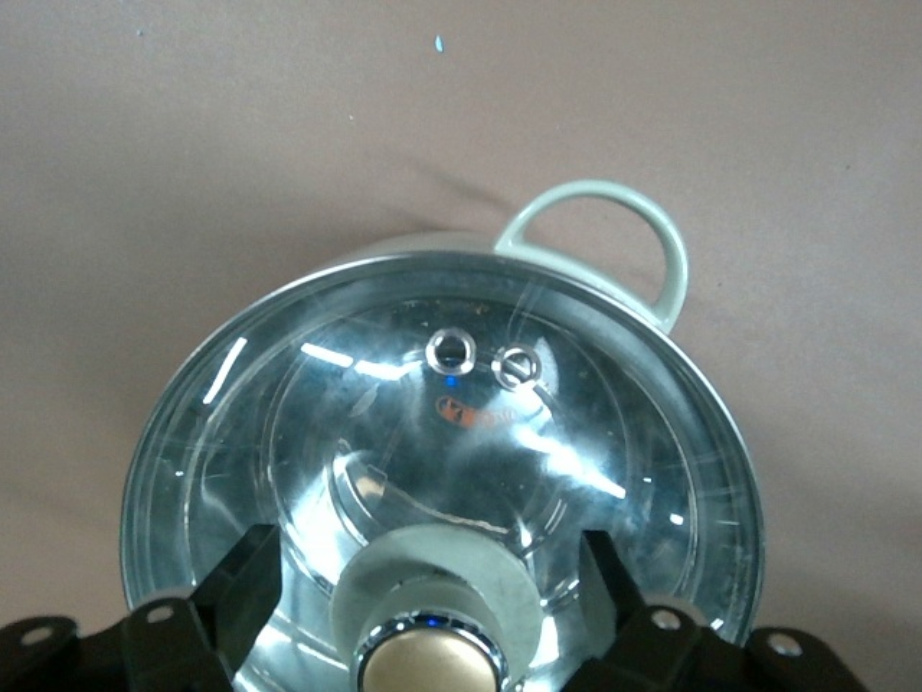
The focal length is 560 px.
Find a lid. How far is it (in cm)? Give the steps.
Location: (385, 381)
Edge pixels: (129, 473), (749, 469)
Size in the image = sqrt((749 - 129)^2 + (473 - 469)^2) = 620 px
Real size: about 22.3 cm
Depth = focal length * real size / size in the image = 560 * 22.3 / 620 = 20.1 cm
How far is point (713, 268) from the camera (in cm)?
32.1
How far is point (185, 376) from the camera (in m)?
0.191
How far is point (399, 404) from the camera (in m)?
0.228
